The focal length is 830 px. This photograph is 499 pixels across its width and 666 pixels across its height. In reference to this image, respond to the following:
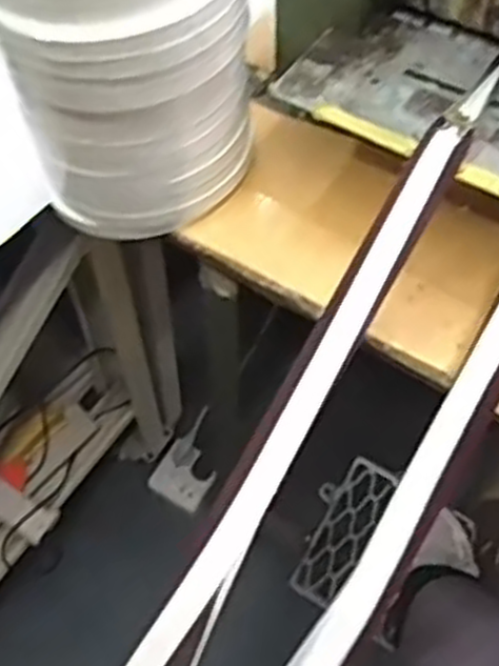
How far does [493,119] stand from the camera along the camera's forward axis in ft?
1.830

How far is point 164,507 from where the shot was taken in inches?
53.80

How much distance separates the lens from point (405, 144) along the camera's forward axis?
0.554 metres

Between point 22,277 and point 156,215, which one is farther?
point 22,277

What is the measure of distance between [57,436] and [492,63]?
755mm

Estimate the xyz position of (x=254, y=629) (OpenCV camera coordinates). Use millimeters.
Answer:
(5, 406, 1180)

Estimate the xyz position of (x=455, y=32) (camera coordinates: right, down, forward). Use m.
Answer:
(0.153, -0.223, 0.610)

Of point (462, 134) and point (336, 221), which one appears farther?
point (336, 221)

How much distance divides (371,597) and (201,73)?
0.328m

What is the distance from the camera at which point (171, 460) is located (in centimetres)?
136.9

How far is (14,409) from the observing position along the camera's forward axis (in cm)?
114.0

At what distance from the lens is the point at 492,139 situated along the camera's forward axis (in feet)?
1.806

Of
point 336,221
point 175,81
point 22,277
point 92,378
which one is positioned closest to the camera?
point 175,81

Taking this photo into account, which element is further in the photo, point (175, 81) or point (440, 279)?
point (440, 279)

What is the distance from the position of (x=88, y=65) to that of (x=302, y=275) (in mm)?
227

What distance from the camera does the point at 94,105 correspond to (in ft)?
1.653

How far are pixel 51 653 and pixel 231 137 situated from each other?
36.45 inches

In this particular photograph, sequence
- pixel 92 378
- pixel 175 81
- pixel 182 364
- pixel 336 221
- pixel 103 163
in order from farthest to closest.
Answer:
1. pixel 182 364
2. pixel 92 378
3. pixel 336 221
4. pixel 103 163
5. pixel 175 81

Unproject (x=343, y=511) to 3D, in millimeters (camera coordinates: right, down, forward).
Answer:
(135, 258, 1238)

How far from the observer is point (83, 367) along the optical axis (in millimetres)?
1154

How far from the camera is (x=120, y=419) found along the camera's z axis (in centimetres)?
117.9

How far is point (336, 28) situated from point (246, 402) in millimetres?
781

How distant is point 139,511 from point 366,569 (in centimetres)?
95.9
